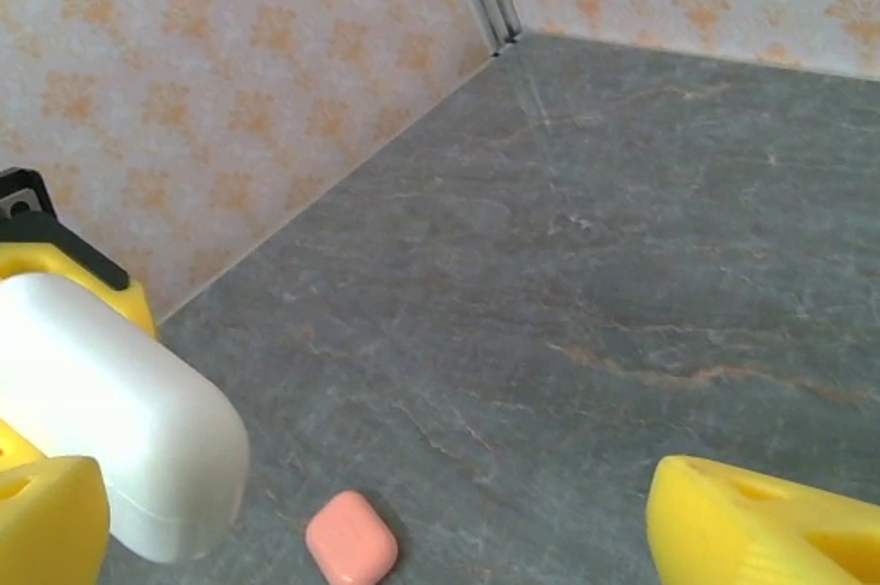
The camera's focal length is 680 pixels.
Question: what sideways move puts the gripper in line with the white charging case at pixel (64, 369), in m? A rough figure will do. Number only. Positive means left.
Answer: 0.05

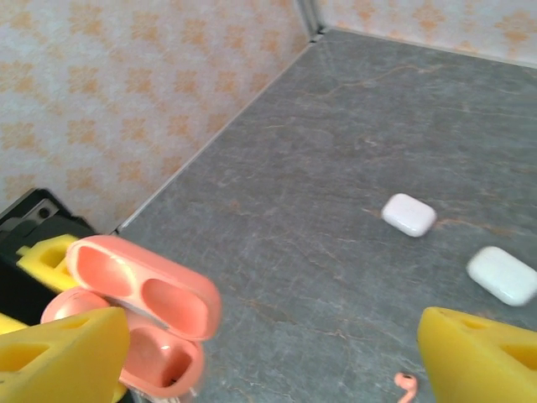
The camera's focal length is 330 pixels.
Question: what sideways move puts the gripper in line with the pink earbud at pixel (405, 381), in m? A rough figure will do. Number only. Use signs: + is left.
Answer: -0.13

